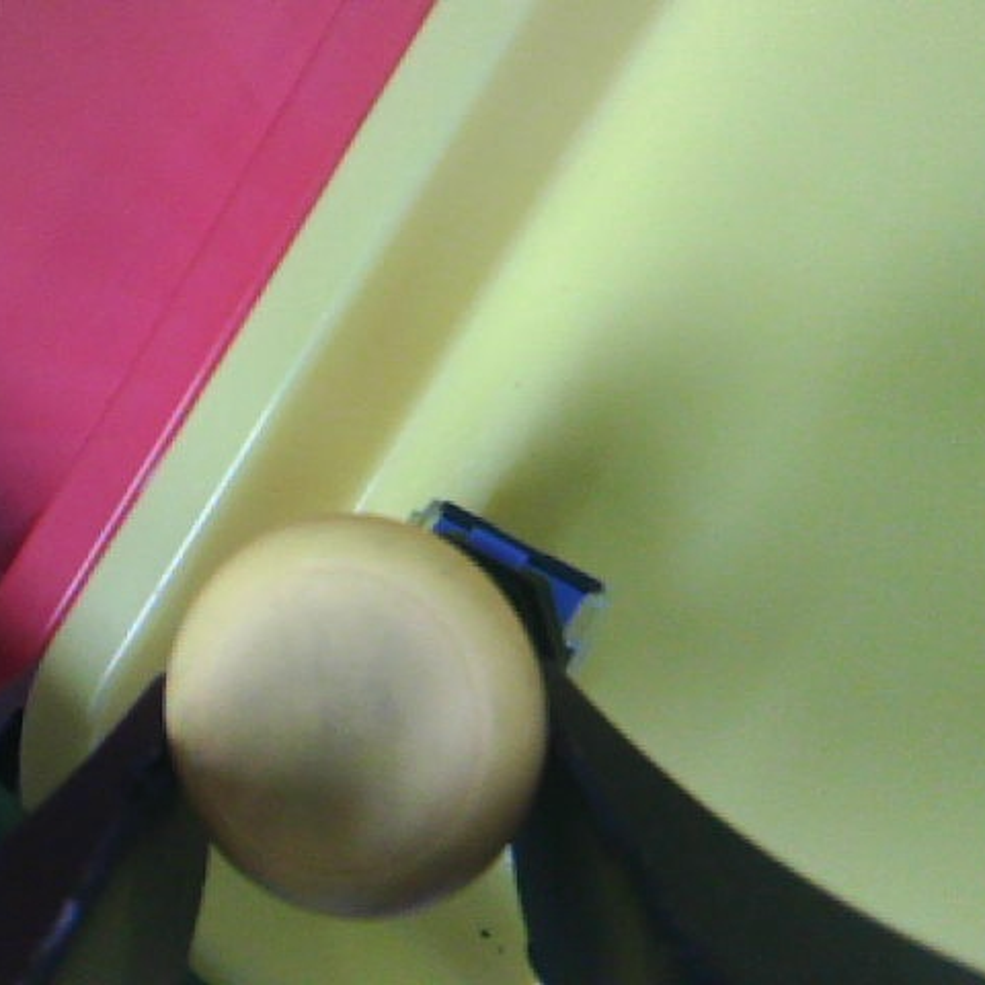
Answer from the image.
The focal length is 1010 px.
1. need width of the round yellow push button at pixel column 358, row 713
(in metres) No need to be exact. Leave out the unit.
0.04
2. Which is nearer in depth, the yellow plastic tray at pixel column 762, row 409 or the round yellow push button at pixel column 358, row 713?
round yellow push button
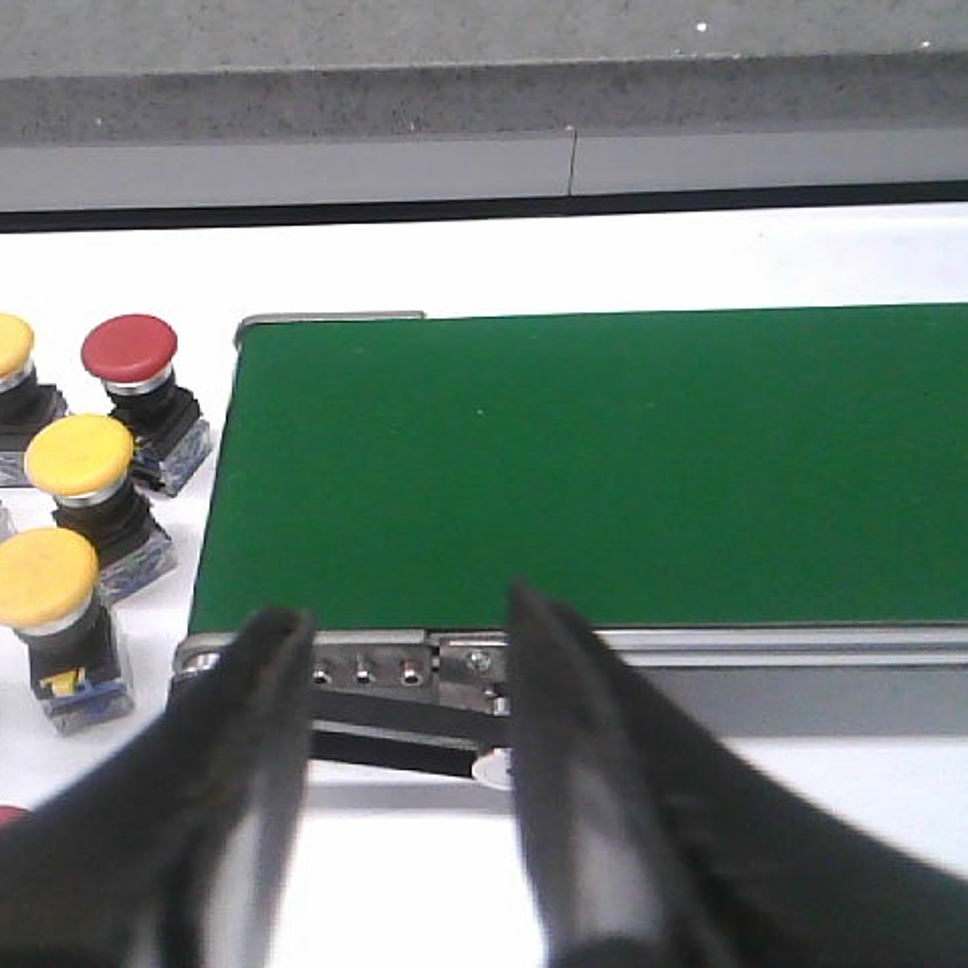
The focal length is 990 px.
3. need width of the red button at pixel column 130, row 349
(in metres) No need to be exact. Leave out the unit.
0.04
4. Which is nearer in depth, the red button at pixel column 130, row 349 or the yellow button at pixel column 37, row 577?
yellow button
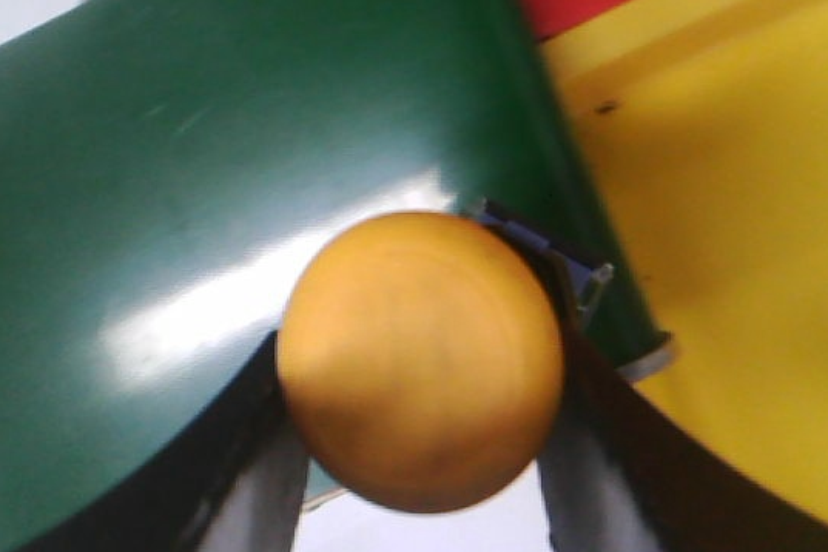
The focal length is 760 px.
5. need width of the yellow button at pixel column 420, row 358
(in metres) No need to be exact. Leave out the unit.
0.04
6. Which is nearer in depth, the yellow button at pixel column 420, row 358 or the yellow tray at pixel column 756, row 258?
yellow button
